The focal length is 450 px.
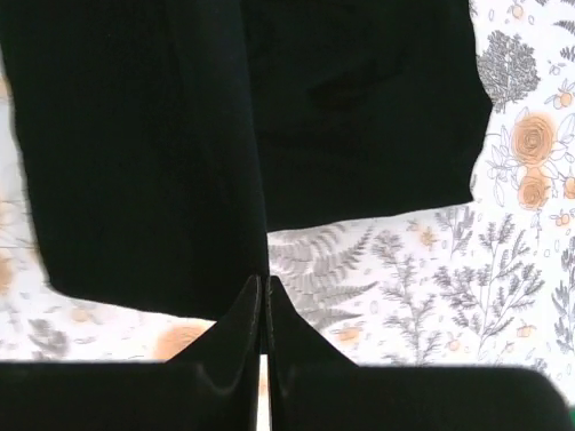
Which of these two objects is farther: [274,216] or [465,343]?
[465,343]

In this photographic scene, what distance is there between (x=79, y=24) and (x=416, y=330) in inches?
12.64

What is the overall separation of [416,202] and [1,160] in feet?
0.922

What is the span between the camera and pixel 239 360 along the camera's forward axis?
0.080m

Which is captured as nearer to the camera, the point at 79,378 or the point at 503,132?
the point at 79,378

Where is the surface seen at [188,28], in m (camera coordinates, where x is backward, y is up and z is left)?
(-0.217, 0.091, 0.048)

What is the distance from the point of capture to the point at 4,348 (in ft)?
0.929

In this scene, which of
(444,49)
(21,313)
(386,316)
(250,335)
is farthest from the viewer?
(386,316)

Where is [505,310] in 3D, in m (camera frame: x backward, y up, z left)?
(-0.379, -0.079, -0.182)

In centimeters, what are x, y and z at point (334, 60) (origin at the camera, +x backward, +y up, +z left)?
(-30.7, 10.5, -3.1)

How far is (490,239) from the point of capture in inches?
14.39

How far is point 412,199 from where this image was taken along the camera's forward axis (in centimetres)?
33.5

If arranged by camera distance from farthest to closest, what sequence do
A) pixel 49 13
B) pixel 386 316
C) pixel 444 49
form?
pixel 386 316
pixel 444 49
pixel 49 13

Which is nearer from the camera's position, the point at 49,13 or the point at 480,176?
the point at 49,13

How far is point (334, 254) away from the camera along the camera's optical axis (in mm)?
333

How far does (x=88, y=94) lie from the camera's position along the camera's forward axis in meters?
0.268

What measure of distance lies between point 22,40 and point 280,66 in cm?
15.8

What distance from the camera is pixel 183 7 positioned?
216 mm

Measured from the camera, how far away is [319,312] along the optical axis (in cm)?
33.6

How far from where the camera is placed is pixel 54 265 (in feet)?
0.926

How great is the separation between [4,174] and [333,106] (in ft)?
0.710

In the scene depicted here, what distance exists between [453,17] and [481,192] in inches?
5.16

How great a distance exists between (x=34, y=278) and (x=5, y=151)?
0.082m
